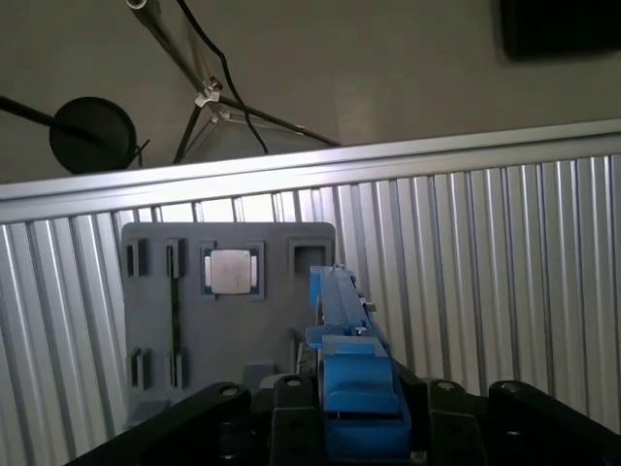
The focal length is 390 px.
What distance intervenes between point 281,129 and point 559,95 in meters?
0.928

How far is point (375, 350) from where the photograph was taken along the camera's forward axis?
4.61 inches

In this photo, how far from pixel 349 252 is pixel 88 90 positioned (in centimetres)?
111.1

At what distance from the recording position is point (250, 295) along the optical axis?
37.9 centimetres

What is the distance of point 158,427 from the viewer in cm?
9.2

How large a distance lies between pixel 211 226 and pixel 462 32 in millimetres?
1237

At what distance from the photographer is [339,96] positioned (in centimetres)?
120.0

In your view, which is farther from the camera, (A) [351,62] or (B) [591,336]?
(A) [351,62]

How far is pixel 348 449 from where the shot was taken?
0.097 meters

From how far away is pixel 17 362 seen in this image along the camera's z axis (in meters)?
0.369

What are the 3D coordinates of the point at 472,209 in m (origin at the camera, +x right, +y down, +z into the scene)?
(0.176, -0.032, 0.417)

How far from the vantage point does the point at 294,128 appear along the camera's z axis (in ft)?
3.775

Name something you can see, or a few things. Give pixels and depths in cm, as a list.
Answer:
- small square chip (231, 271): 37.0 cm
- tray (234, 340): 38.1 cm

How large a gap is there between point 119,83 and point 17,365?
3.311ft

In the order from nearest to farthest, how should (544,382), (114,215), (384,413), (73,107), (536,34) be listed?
(384,413) → (114,215) → (544,382) → (73,107) → (536,34)

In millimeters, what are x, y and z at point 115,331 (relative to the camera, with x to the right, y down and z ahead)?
(-192, 92, 377)

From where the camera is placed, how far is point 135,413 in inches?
13.99

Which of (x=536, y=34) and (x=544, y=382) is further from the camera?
(x=536, y=34)
